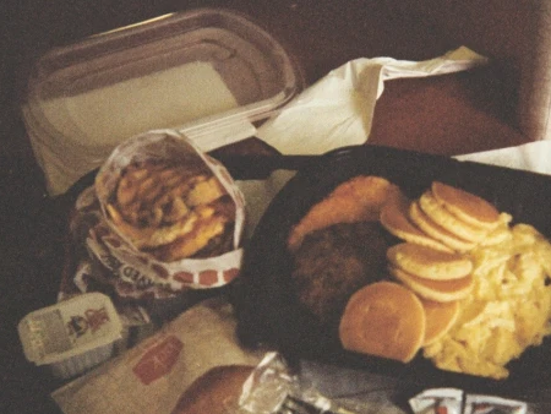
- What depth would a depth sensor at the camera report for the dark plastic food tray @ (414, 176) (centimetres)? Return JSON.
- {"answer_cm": 58.2}
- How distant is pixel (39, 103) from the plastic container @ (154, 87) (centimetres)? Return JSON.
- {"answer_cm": 8.1}
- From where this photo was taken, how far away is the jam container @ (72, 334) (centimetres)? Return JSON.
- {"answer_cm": 52.0}
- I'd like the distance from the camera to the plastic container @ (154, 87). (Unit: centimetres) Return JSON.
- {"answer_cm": 68.1}
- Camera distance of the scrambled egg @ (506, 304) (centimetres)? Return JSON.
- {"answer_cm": 54.7}
